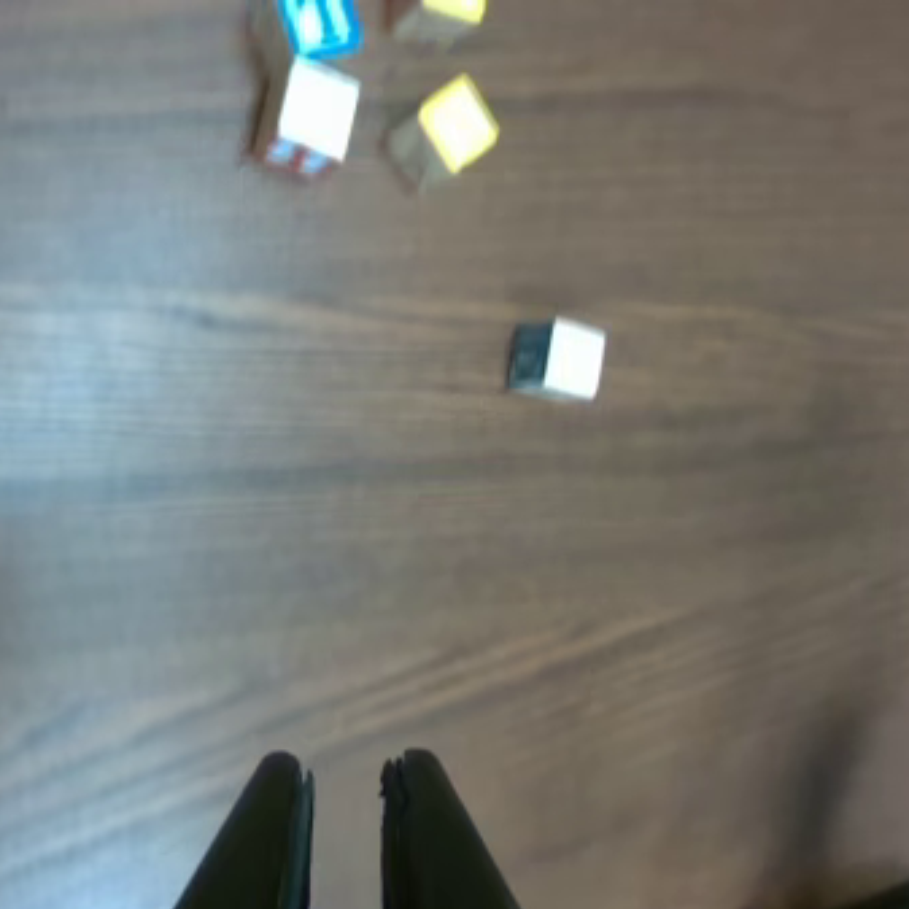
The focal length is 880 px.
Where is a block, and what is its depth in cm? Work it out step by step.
Location: (556, 349)
Endpoints: (514, 352), (603, 365)
Size in pixels = √((603 - 514)² + (365 - 352)²) = 90 px
Physical size ≈ 4.1 cm
Distance = focal length · physical size / size in pixels = 880 · 4.1 / 90 = 40.1 cm
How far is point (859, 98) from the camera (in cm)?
51.7
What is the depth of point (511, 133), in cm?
41.6
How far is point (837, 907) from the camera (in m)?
0.541
